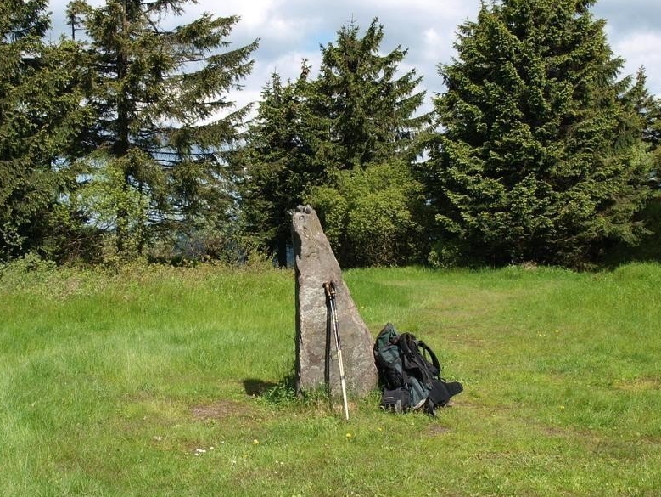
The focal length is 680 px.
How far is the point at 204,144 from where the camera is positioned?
25.4 meters

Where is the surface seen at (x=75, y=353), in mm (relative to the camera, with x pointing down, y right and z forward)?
(1510, -3636, 9786)

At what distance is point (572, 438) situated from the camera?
6190mm

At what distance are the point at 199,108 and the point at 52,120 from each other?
5231 millimetres

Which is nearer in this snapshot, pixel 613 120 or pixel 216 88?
pixel 613 120

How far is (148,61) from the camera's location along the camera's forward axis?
23595mm

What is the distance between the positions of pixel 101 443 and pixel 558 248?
18.3 m

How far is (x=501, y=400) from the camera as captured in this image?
7.56 m

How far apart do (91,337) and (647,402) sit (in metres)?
8.35

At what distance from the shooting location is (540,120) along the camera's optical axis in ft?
68.7

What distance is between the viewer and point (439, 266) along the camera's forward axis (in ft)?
74.8

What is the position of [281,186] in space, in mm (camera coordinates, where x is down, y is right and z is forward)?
(-2971, -2352, 32866)

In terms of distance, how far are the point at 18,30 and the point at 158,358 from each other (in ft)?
58.9

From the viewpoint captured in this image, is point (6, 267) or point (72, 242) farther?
point (72, 242)

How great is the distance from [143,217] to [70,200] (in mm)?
2336

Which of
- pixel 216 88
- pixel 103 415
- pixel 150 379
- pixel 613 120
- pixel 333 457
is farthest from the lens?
pixel 216 88

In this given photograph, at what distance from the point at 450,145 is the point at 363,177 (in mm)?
5622

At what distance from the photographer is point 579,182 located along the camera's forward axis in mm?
20786

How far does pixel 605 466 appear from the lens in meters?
5.39

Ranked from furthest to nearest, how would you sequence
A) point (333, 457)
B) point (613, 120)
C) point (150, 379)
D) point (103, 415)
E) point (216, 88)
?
point (216, 88)
point (613, 120)
point (150, 379)
point (103, 415)
point (333, 457)

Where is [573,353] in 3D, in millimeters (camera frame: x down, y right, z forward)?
(1540, 3552, 9753)

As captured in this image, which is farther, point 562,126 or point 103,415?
point 562,126

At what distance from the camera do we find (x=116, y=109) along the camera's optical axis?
24.7 meters
